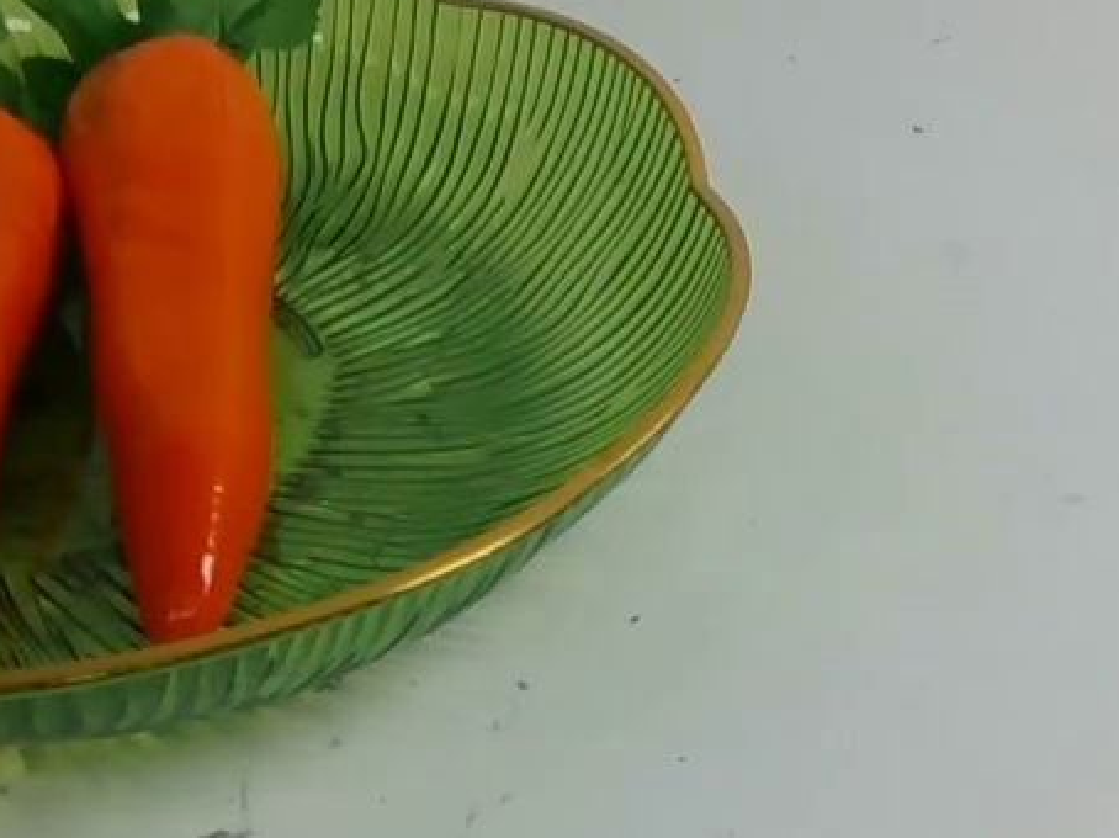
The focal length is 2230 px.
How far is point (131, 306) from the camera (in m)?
0.368
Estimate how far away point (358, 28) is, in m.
0.457
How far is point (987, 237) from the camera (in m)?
0.490
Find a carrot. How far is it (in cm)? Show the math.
Location: (171, 154)
Opposite edges: (90, 349), (273, 323)
Size in the image = sqrt((273 - 90)^2 + (349 - 323)^2) = 185 px
Physical size: about 3.1 cm
Depth = focal length * physical size / size in the image = 2230 * 3.1 / 185 = 37.4 cm
